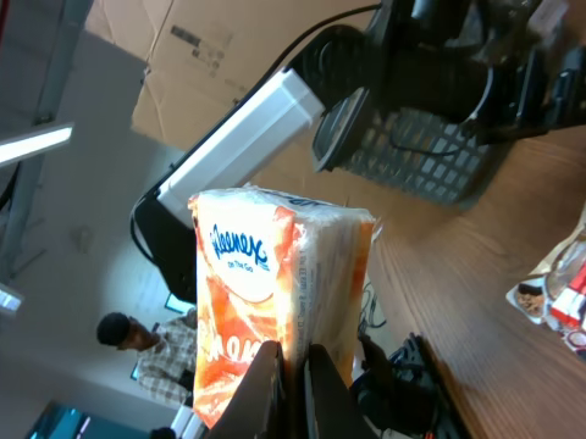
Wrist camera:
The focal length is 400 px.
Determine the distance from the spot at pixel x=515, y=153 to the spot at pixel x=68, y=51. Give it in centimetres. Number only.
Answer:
331.9
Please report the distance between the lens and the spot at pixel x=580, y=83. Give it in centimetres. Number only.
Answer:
30.8
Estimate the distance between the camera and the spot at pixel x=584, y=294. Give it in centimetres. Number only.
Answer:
37.9
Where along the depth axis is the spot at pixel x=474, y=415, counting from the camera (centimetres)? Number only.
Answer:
48.5
